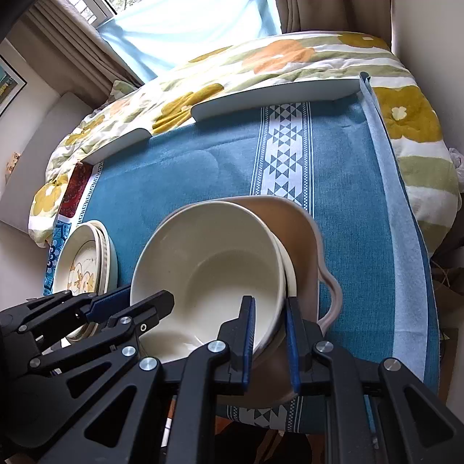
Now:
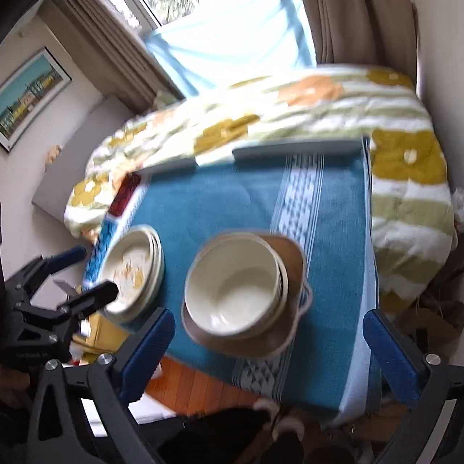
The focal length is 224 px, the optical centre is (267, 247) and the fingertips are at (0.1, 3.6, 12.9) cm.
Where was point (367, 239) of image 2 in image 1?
[391, 196]
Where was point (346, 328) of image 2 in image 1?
[381, 329]
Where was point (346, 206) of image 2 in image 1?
[350, 158]
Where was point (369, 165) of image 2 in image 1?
[375, 101]
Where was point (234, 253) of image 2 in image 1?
[200, 230]
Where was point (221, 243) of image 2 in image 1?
[178, 215]
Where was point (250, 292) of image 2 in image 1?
[232, 294]
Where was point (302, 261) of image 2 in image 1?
[311, 229]
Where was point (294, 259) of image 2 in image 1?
[295, 230]
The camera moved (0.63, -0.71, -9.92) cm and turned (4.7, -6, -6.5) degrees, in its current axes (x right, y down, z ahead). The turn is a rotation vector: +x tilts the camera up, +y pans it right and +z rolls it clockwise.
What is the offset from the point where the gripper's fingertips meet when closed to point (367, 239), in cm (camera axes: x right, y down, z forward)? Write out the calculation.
In image 1: (391, 196)
Lens distortion: too large to triangulate
Estimated depth ≈ 26.1 cm
Right of the camera ≈ 12.5 cm
Down from the camera ≈ -0.9 cm
Offset = (right, down, depth) - fingertips = (12.5, -0.9, 26.1) - (0.1, 3.6, 12.9) = (12.4, -4.5, 13.2) cm
Between the fingers? no
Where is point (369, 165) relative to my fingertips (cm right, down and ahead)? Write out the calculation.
In image 1: (375, 101)
Lens distortion: too large to triangulate
Estimated depth ≈ 27.5 cm
Right of the camera ≈ 14.2 cm
Down from the camera ≈ -11.5 cm
Offset = (right, down, depth) - fingertips = (14.2, -11.5, 27.5) - (0.1, 3.6, 12.9) = (14.1, -15.1, 14.6) cm
Between the fingers? no
